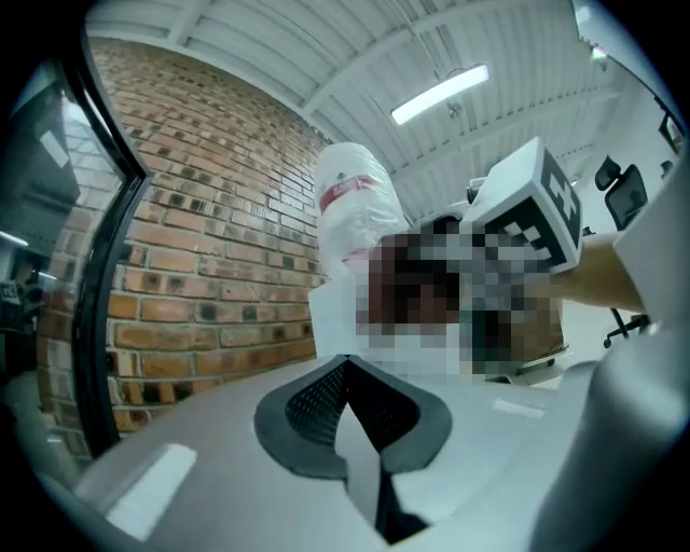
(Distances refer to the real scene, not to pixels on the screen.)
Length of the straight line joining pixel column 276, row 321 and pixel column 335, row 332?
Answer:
About 8.9 inches.
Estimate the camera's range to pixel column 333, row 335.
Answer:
About 12.8 inches.
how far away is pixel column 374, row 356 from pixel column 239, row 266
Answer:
About 16.4 inches.
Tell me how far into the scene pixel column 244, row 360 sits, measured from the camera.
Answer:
About 13.7 inches.
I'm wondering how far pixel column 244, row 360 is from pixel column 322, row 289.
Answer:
About 10.9 inches.
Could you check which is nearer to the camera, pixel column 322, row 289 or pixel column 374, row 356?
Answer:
Pixel column 374, row 356.
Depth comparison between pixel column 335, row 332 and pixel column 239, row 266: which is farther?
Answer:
Pixel column 239, row 266.
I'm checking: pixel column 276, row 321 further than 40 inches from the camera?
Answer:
No.
